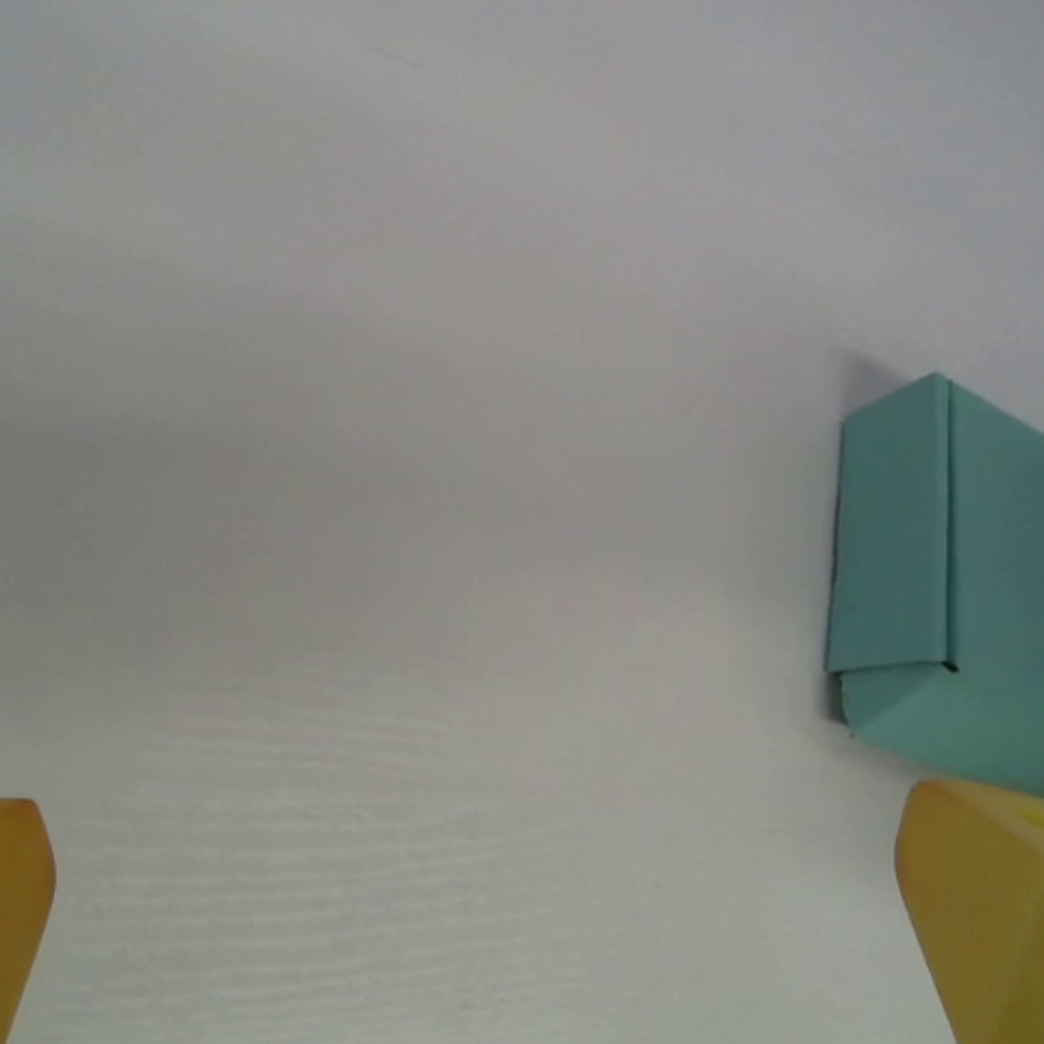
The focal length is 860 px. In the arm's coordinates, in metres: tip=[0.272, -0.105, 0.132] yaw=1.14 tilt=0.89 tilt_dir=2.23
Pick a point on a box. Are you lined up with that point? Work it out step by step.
Box: pixel (986, 614)
Where the gripper would land if lowered straight down: (200, 812)
Offset right in the picture: about 0.212 m
Offset up in the picture: about 0.054 m
Picture right, in the arm's axes = (cos(yaw), sin(yaw)) = (cos(1.14), sin(1.14)) = (0.418, 0.909)
Picture up, in the arm's axes = (-sin(yaw), cos(yaw)) = (-0.909, 0.418)
Move = offset right * picture right + offset up * picture up = 0.212 * (0.418, 0.909) + 0.054 * (-0.909, 0.418) = (0.040, 0.215) m
Target = tip + move = (0.272, -0.105) + (0.040, 0.215) = (0.312, 0.110) m
Distance to move = sqrt(0.040^2 + 0.215^2) = 0.219 m
Lined up (within 0.02 m)? 0.219 >= 0.02, so no
